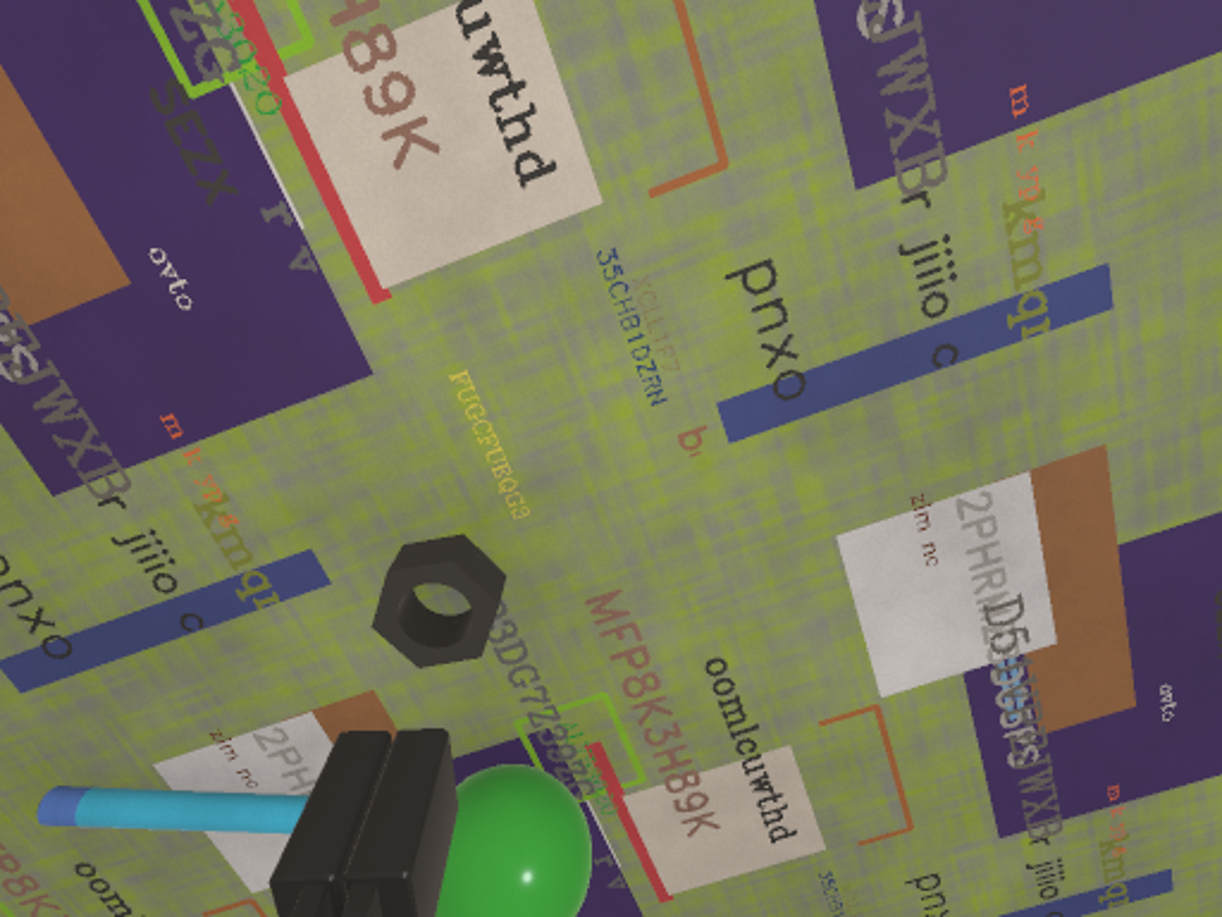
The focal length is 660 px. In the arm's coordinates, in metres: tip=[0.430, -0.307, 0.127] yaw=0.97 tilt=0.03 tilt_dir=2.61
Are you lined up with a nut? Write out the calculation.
Nut: pixel (426, 624)
Where the gripper would land: (468, 575)
Offset right in the image ~ -0.012 m
Offset up in the image ~ -0.012 m
Image right, in the arm's axes = (cos(yaw), sin(yaw)) = (cos(0.97), sin(0.97)) = (0.565, 0.825)
Image up, in the arm's axes = (-sin(yaw), cos(yaw)) = (-0.825, 0.565)
Move = offset right * image right + offset up * image up = -0.012 * (0.565, 0.825) + (-0.012) * (-0.825, 0.565) = (0.003, -0.017) m
Target = tip + move = (0.430, -0.307) + (0.003, -0.017) = (0.433, -0.324) m
Length of the move = sqrt(0.003**2 + (-0.017)**2) = 0.017 m
Lined up (within 0.02 m)? 0.017 < 0.02, so yes
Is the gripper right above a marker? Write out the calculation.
Marker: pixel (170, 810)
Where the gripper would land: (468, 575)
Offset right in the image ~ -0.101 m
Offset up in the image ~ -0.078 m
Image right, in the arm's axes = (cos(yaw), sin(yaw)) = (cos(0.97), sin(0.97)) = (0.565, 0.825)
Image up, in the arm's axes = (-sin(yaw), cos(yaw)) = (-0.825, 0.565)
Move = offset right * image right + offset up * image up = -0.101 * (0.565, 0.825) + (-0.078) * (-0.825, 0.565) = (0.007, -0.127) m
Target = tip + move = (0.430, -0.307) + (0.007, -0.127) = (0.437, -0.434) m
Length of the move = sqrt(0.007**2 + (-0.127)**2) = 0.127 m
Lined up (within 0.02 m)? 0.127 >= 0.02, so no
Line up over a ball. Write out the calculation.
Ball: pixel (516, 846)
Where the gripper would land: (468, 575)
Offset right in the image ~ 0.015 m
Offset up in the image ~ -0.062 m
Image right, in the arm's axes = (cos(yaw), sin(yaw)) = (cos(0.97), sin(0.97)) = (0.565, 0.825)
Image up, in the arm's axes = (-sin(yaw), cos(yaw)) = (-0.825, 0.565)
Move = offset right * image right + offset up * image up = 0.015 * (0.565, 0.825) + (-0.062) * (-0.825, 0.565) = (0.060, -0.023) m
Target = tip + move = (0.430, -0.307) + (0.060, -0.023) = (0.490, -0.330) m
Length of the move = sqrt(0.060**2 + (-0.023)**2) = 0.064 m
Lined up before the move (within 0.02 m)? 0.064 >= 0.02, so no
